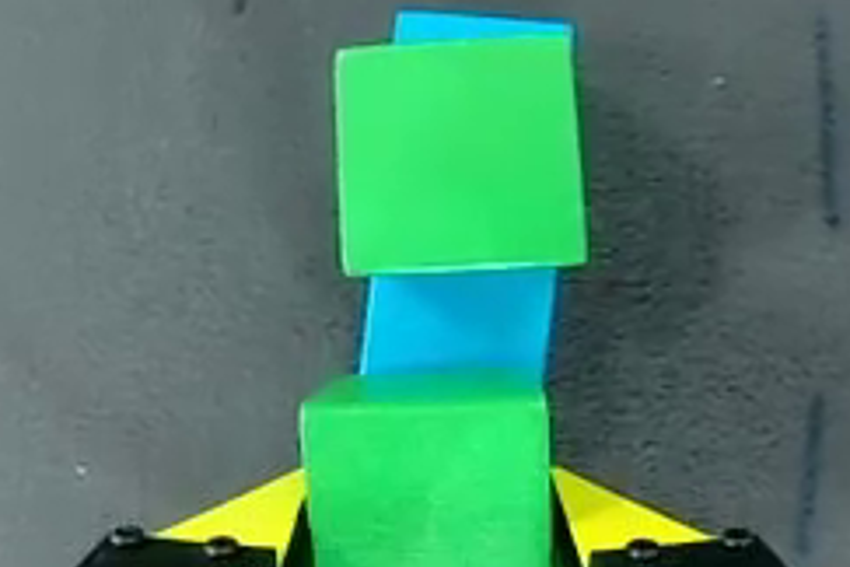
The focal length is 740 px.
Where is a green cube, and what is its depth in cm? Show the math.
Position in the image: (456, 131)
Endpoints: (336, 161), (577, 149)
Size in pixels = sqrt((577 - 336)^2 + (161 - 149)^2) = 241 px
True size ≈ 3.0 cm
Depth = focal length * true size / size in pixels = 740 * 3.0 / 241 = 9.2 cm
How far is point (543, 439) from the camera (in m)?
0.089
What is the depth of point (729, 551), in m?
0.079
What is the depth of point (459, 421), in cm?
8.8
